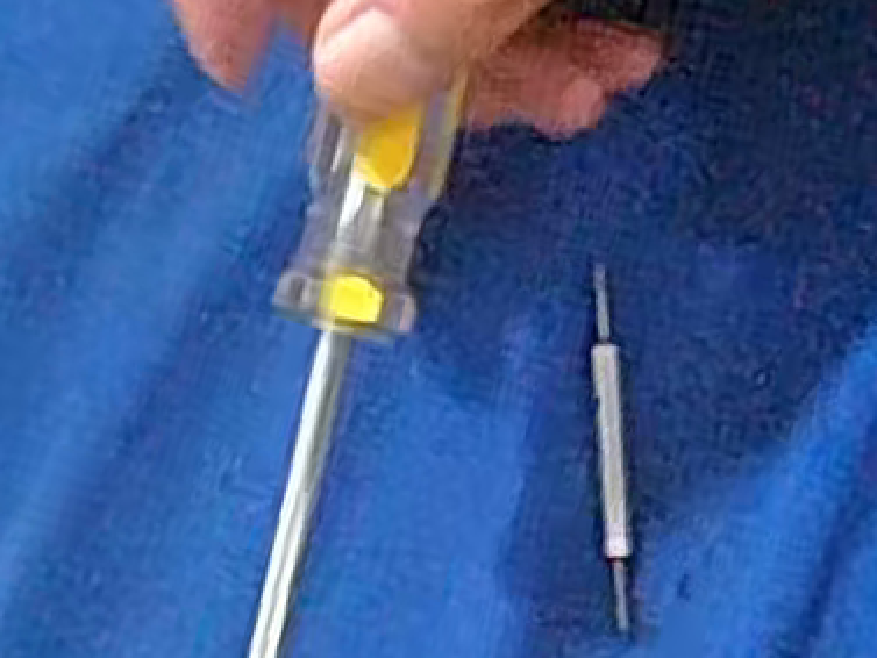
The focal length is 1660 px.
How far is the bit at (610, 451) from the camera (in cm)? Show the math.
Endpoints: (598, 267), (624, 634)
Actual size ≈ 7.2 cm
Apparent size = √((624 - 598)² + (634 - 267)²) = 368 px
Depth = focal length × actual size / apparent size = 1660 × 7.2 / 368 = 32.5 cm
